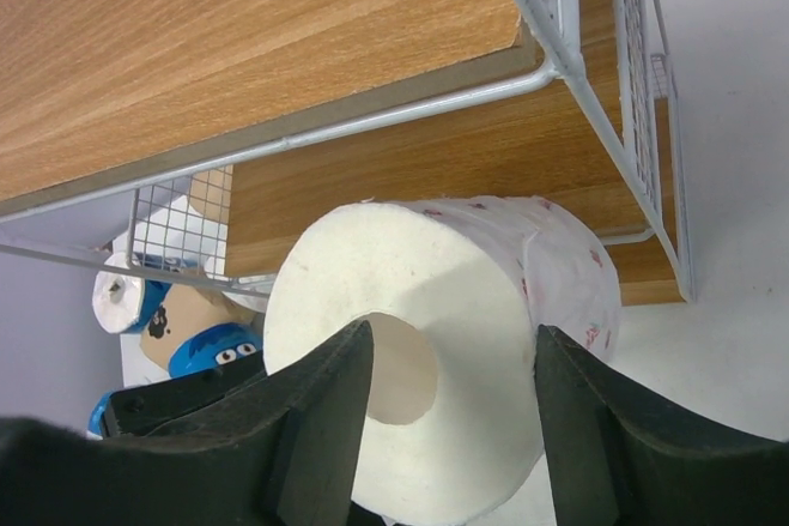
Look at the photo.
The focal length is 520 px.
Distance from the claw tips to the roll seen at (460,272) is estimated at 17 mm.
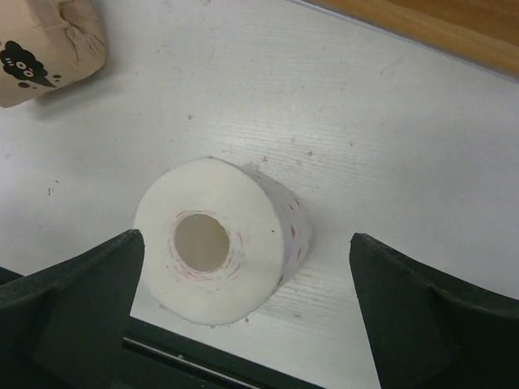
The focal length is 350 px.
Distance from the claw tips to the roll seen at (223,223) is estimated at 81 mm.
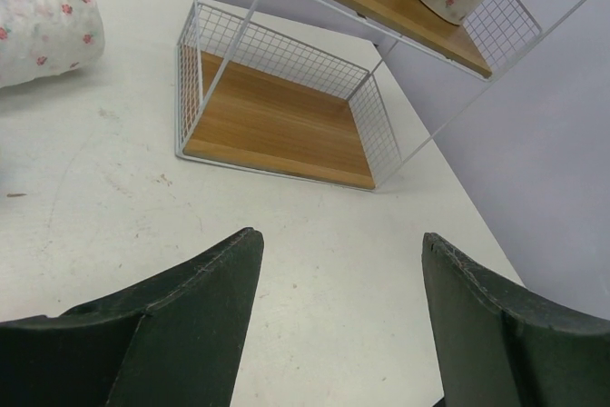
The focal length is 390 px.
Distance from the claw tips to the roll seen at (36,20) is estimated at 370 mm.
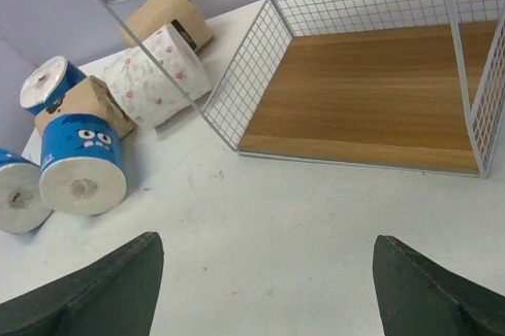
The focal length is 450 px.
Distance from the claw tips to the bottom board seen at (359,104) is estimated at 385 mm.
